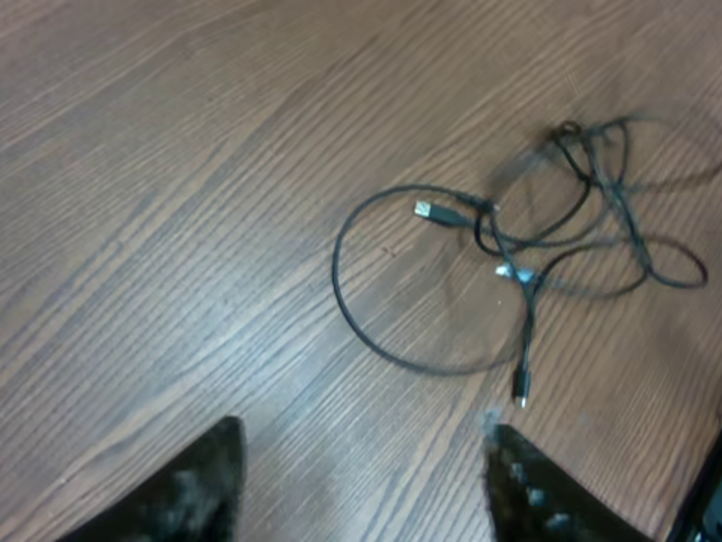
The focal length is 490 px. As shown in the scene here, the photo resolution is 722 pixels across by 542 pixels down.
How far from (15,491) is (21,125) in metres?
0.26

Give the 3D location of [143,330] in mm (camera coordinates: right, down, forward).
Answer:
(-155, 43, 353)

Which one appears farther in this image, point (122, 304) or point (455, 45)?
point (455, 45)

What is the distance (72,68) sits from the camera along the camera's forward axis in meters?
0.40

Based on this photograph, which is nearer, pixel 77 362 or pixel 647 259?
pixel 77 362

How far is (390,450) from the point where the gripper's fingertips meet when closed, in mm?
287

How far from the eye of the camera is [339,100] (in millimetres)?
447

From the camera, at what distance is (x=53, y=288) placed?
0.35m

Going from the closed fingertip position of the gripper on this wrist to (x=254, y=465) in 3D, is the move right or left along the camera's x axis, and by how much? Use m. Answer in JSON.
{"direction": "left", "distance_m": 0.017}

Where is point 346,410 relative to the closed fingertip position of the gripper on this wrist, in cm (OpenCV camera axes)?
(-1.2, 7.0, 27.0)

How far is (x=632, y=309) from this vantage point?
0.45 m

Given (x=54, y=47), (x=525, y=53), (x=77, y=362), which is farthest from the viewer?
(x=525, y=53)

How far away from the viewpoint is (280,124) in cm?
42.6

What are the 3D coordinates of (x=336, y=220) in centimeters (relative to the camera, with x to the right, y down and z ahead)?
(-2.1, -4.2, 41.0)

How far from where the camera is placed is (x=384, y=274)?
1.328 feet

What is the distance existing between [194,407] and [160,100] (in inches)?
9.90

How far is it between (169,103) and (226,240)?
0.428 feet

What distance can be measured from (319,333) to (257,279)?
6.4 cm

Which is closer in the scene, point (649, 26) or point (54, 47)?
point (54, 47)

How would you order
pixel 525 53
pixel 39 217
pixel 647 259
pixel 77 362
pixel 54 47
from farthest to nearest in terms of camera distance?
pixel 525 53
pixel 647 259
pixel 54 47
pixel 39 217
pixel 77 362

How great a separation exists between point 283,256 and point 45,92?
22.9cm

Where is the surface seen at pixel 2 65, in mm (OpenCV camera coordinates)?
(-284, -162, 390)

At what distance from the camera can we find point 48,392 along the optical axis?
0.33 meters

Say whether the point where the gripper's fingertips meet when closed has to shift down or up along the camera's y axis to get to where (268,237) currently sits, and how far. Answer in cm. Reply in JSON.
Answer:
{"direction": "up", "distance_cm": 6.1}

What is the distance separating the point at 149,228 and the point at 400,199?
20.5 cm

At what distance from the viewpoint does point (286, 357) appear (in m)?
0.37

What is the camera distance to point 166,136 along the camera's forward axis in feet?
1.32
